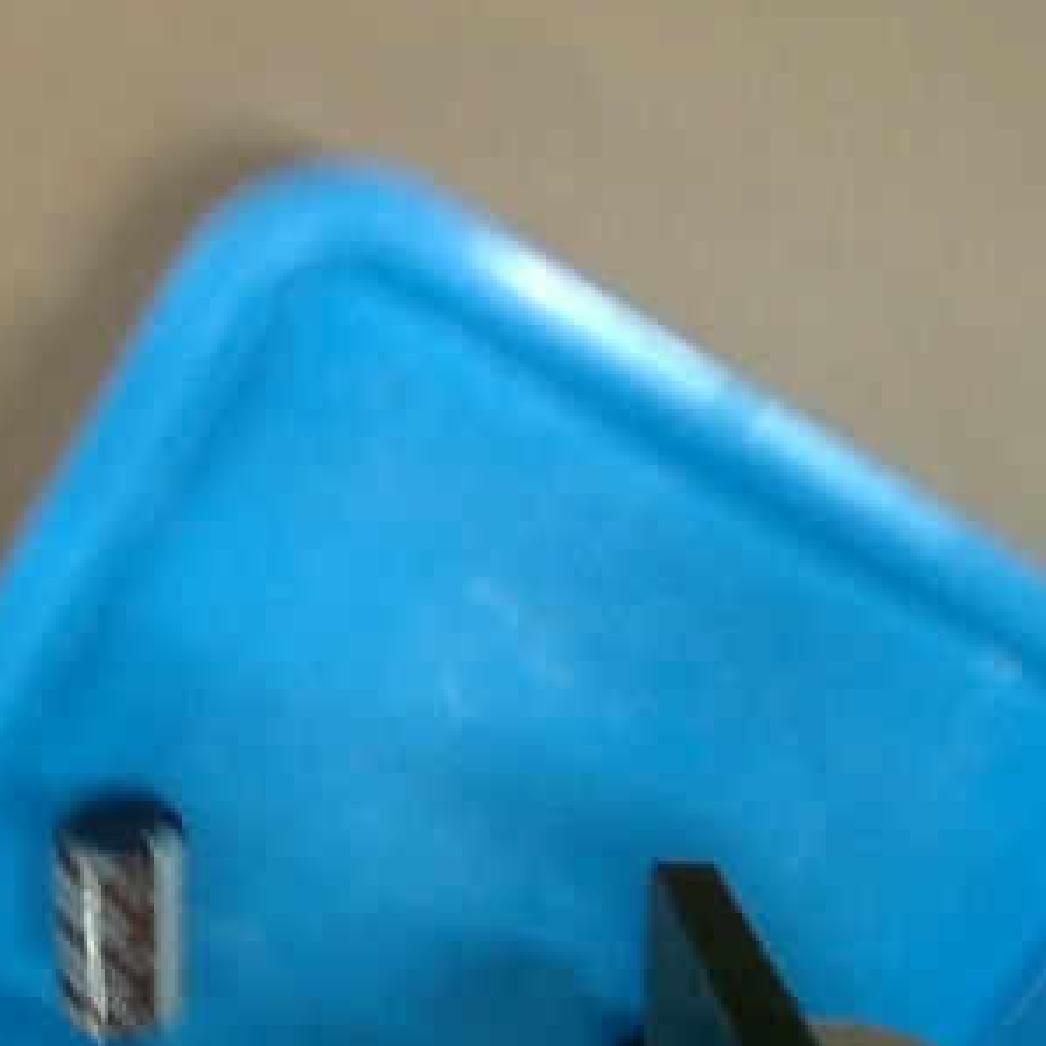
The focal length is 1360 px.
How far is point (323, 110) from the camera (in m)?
0.291
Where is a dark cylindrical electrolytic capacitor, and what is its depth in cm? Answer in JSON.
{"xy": [117, 848], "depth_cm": 29.7}
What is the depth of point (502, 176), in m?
0.300
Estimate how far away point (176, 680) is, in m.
0.315
